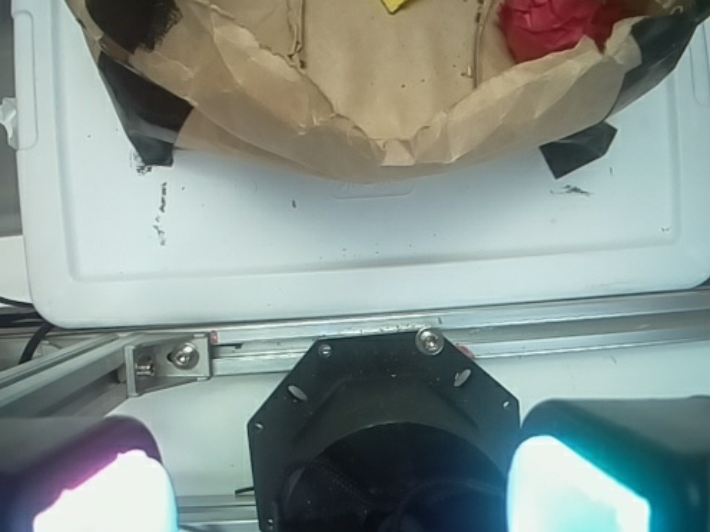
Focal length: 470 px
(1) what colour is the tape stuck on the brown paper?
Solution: the tape is black.
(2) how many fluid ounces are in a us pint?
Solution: 16 fluid ounces
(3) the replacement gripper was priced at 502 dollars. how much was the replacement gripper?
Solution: it was priced at 502 dollars.
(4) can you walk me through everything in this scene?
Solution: an open brown paper bag or paper-lined container with black tape on it sits on a white plastic lid, with something red and crumpled and a bit of yellow inside. below that there are metal rails with a bracket and bolts, plus a black angular plate with a round opening. two dark gripper fingers with bright glowing tips poke in at the bottom corners.
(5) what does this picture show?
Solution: it's a view from a robot gripper looking at a taped brown paper container on a white plastic surface, with metal framing below it.
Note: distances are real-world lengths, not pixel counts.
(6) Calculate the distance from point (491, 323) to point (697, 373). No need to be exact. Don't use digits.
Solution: thirteen centimetres
